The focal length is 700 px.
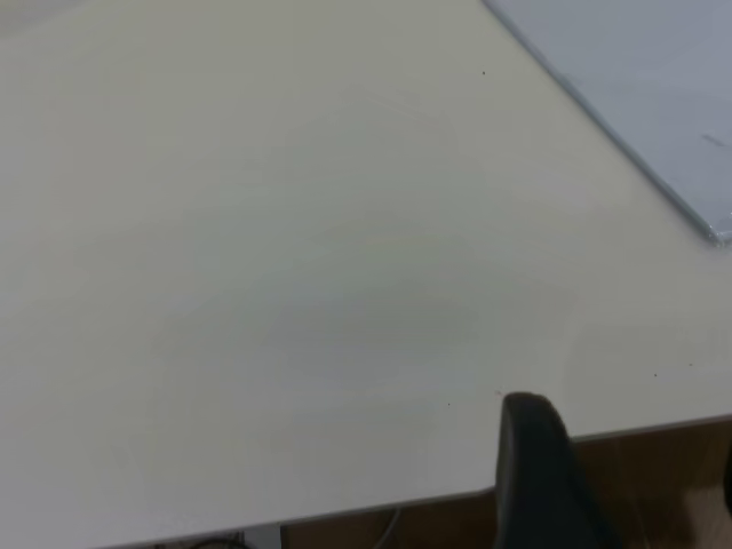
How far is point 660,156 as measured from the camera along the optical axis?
54.9cm

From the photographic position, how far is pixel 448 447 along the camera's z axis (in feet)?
1.50

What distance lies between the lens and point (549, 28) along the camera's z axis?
0.60 metres

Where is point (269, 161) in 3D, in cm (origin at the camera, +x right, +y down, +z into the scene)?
(-8.4, -9.7, 56.1)

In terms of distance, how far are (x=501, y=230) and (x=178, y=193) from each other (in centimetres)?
25.2

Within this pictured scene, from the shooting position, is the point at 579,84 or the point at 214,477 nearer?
the point at 214,477

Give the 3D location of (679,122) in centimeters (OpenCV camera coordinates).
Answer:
(24.3, -12.7, 56.2)

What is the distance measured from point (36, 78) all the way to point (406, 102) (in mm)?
319

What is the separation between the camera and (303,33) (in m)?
0.62

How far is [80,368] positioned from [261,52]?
0.30 metres

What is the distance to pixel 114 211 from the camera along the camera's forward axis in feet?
1.79

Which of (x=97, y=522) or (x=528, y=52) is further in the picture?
(x=528, y=52)

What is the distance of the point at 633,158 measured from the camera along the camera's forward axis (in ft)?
1.80

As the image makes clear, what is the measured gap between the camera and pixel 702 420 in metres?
0.47

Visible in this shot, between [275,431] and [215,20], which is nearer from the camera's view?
[275,431]

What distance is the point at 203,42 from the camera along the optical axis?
2.022 feet

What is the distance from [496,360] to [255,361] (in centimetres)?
16.7

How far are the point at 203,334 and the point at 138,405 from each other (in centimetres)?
6.3

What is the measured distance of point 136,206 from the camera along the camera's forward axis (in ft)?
1.80

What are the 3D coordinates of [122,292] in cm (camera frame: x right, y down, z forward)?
(-18.4, 0.7, 51.6)

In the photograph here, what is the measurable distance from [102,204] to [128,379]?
149 millimetres
